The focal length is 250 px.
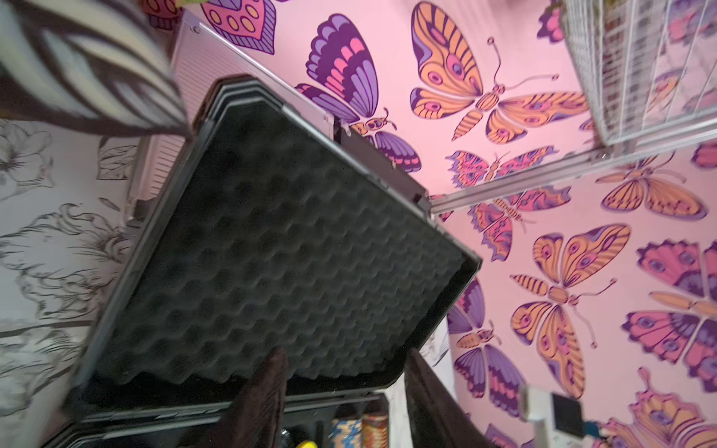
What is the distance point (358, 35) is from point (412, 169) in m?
0.324

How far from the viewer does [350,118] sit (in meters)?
0.444

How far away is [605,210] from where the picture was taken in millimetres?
507

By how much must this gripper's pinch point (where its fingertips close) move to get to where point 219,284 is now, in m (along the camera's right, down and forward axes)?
(-0.093, -0.006, 0.088)

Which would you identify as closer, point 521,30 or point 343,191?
point 343,191

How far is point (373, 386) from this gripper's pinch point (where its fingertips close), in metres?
0.274

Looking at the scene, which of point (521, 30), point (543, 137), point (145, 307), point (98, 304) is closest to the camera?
point (145, 307)

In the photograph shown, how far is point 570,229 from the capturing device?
1.767 ft

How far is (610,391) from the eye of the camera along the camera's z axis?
45.7 centimetres

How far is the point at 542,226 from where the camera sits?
0.573 metres

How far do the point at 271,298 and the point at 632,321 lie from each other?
2.097 ft

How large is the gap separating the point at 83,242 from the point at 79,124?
19.0cm

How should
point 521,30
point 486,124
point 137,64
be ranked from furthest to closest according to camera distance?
point 486,124, point 521,30, point 137,64

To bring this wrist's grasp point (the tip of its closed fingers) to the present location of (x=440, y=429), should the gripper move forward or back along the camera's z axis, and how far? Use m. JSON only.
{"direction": "back", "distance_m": 0.034}

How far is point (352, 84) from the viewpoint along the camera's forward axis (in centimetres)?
38.0

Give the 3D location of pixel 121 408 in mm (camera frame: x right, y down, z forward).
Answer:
(-144, 114, 161)

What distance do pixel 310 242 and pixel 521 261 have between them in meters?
0.582

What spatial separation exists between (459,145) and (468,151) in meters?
0.032

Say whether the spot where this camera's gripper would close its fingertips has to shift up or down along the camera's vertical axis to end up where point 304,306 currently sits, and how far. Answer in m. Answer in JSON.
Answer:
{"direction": "down", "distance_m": 0.026}

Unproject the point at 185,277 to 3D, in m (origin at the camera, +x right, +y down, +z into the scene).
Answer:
(-0.108, 0.037, 0.168)

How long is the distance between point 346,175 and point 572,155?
0.605 m

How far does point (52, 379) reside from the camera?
0.577 feet

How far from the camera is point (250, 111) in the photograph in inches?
5.64

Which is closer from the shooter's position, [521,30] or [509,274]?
[521,30]

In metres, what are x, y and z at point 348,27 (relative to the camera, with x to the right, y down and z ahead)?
(0.002, -0.220, 0.309)

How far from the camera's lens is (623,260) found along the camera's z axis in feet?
1.564

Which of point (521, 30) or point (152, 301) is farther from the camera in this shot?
point (521, 30)
